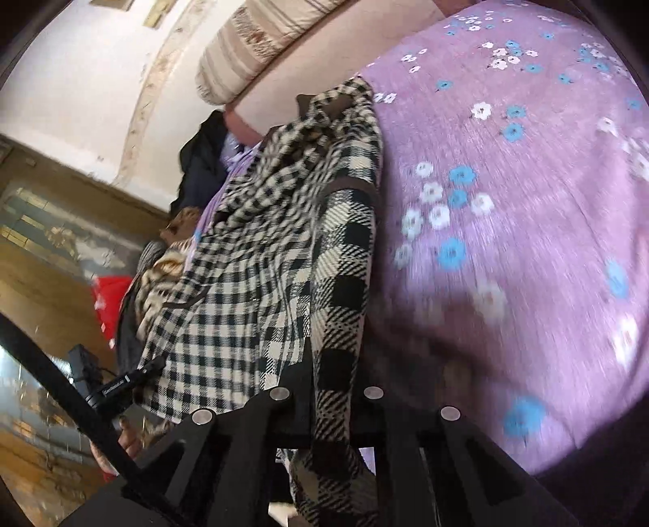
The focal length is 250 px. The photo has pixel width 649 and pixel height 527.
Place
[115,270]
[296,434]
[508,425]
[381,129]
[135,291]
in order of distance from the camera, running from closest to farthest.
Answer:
1. [296,434]
2. [508,425]
3. [381,129]
4. [135,291]
5. [115,270]

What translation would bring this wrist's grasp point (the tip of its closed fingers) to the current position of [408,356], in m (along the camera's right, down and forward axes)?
(0.063, 0.020, 0.037)

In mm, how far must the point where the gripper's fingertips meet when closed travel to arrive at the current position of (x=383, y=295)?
85

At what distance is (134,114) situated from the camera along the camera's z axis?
0.756 meters

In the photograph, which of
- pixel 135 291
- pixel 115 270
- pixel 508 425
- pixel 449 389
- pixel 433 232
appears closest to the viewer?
pixel 508 425

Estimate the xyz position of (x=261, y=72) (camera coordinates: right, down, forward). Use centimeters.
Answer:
(-16.4, -57.4, 50.4)

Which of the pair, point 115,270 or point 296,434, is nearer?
point 296,434

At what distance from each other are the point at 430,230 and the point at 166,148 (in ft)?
4.417

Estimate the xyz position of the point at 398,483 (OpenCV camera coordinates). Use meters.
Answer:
(0.018, 0.048, 0.041)

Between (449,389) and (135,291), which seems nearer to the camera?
(449,389)

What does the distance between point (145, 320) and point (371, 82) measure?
83.3cm

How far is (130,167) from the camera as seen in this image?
104.8cm

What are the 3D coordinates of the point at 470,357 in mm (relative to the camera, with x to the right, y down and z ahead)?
(95, 50, 131)

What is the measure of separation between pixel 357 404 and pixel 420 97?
0.349 metres

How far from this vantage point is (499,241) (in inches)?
5.09

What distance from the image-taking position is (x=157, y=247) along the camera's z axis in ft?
2.834

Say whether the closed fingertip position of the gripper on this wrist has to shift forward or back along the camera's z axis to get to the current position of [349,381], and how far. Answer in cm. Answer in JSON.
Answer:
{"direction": "back", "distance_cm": 4.5}

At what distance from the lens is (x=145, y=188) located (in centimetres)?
119.7

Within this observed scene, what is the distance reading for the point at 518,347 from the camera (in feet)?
0.361

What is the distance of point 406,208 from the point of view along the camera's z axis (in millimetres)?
206

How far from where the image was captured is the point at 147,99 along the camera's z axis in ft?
2.296

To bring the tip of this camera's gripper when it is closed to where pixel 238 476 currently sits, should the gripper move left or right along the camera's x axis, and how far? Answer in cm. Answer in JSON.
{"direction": "left", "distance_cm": 2.0}

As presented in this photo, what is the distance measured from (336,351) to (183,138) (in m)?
1.293

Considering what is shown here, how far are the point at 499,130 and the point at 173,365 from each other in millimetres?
472

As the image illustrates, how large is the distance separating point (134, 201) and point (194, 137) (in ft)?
2.194

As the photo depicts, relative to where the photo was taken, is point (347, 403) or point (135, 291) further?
point (135, 291)

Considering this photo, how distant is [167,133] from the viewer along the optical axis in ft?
2.954
